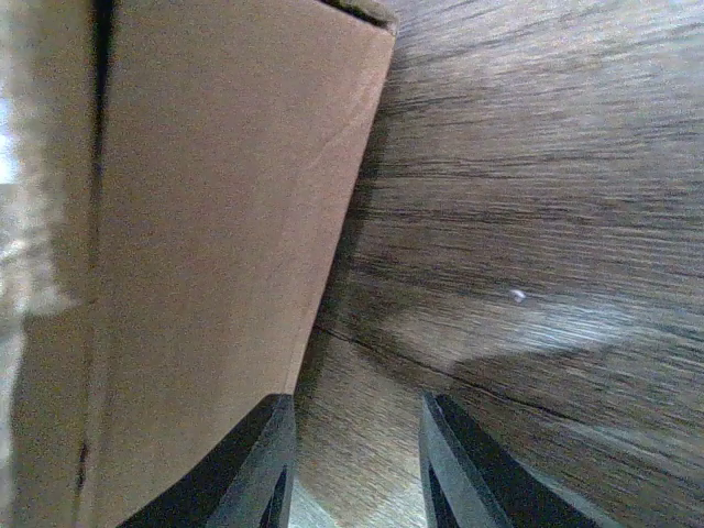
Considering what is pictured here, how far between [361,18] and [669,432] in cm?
9.4

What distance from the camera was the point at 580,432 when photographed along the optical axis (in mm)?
78

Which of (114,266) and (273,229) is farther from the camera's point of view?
(273,229)

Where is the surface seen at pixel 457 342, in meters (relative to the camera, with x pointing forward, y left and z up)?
(0.096, -0.024, -0.018)

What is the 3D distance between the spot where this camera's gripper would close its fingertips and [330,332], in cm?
3.7

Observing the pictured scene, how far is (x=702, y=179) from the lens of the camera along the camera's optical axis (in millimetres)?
61

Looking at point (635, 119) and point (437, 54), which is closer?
point (635, 119)

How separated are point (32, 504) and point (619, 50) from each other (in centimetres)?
13.1

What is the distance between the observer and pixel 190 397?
10.2cm

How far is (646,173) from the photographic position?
6.6 cm

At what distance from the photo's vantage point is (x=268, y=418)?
7.9cm

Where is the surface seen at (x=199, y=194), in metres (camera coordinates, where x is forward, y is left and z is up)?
(0.082, 0.029, 0.013)

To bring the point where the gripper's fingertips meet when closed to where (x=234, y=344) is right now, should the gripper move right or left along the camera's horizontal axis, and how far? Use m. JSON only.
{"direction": "left", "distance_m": 0.030}

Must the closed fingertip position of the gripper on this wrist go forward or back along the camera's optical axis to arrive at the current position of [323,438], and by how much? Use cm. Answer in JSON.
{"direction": "forward", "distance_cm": 4.2}

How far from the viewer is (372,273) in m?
0.113

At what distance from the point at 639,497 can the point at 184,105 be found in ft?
0.334

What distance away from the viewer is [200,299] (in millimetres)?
92

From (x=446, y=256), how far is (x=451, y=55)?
0.139ft

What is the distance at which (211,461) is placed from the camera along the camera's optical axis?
64 millimetres

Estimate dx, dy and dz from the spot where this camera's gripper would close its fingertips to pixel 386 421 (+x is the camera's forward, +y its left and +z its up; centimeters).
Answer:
(2.0, -0.8, -0.8)

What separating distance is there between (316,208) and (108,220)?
45 millimetres

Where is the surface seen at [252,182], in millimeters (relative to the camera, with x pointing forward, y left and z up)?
(88, 20, 17)

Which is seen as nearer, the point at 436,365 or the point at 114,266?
the point at 114,266

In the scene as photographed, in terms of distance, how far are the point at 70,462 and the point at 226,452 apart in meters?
0.043

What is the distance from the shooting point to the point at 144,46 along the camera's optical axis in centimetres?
6.5
